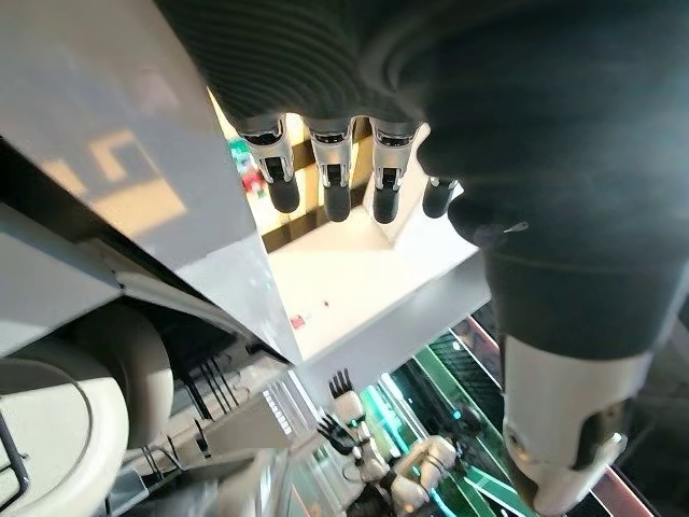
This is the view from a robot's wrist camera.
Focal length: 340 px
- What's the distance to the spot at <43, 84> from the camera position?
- 0.08 metres
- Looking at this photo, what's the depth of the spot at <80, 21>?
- 0.07 metres
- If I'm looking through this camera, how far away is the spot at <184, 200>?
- 0.14 metres
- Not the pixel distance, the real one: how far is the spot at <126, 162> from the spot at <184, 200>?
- 0.03 metres
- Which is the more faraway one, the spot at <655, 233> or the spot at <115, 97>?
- the spot at <115, 97>
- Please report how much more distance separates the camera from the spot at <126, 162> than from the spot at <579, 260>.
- 0.04 metres
